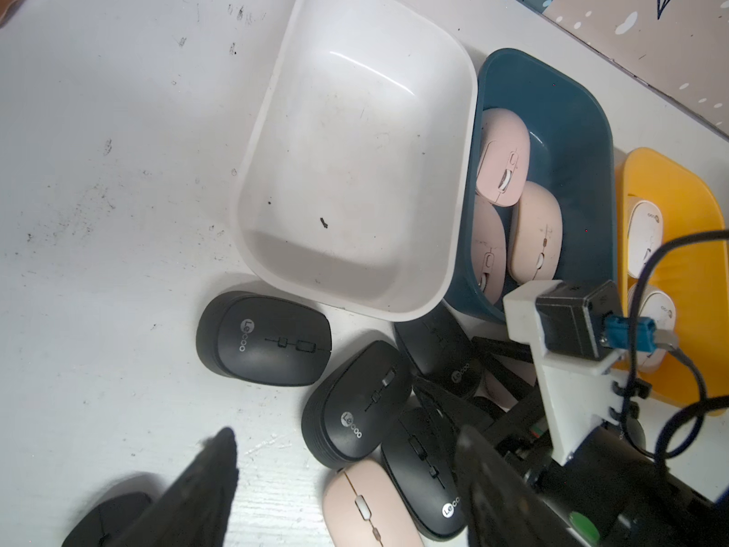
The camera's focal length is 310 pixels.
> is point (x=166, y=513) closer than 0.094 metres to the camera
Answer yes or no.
yes
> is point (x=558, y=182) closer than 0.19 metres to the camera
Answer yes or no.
no
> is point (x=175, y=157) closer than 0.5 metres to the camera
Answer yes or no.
yes
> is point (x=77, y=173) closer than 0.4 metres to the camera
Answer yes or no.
yes
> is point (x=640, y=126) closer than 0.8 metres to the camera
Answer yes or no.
yes
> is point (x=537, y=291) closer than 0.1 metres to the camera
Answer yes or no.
no
